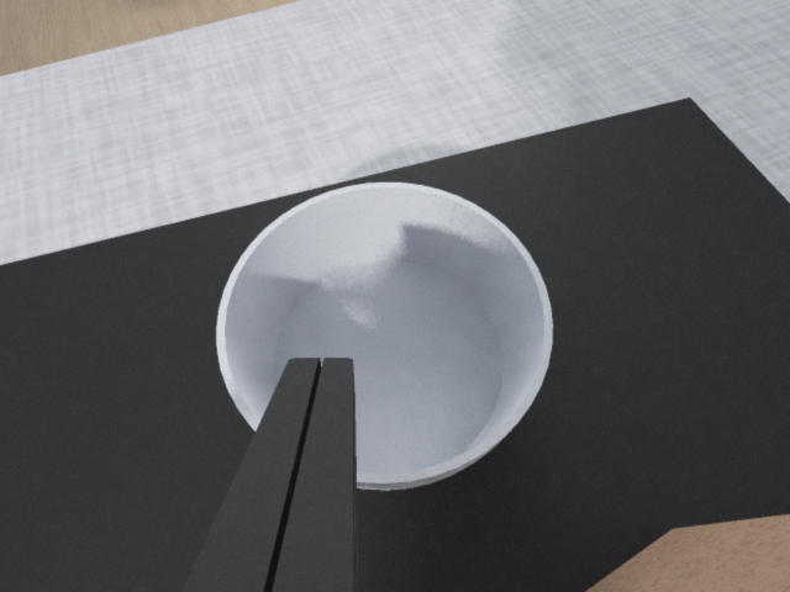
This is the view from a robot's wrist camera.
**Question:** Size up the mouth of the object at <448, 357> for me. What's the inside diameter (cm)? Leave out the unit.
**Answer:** 10

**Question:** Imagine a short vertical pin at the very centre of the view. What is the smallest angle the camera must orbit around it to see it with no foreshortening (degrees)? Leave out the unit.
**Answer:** 61

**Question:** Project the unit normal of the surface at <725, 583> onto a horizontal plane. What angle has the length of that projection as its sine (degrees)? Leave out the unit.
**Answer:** 90

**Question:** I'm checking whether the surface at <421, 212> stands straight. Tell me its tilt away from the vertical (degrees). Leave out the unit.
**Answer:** 3

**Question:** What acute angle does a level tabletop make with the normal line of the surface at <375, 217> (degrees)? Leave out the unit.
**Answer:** 5

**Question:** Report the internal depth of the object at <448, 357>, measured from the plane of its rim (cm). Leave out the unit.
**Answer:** 4

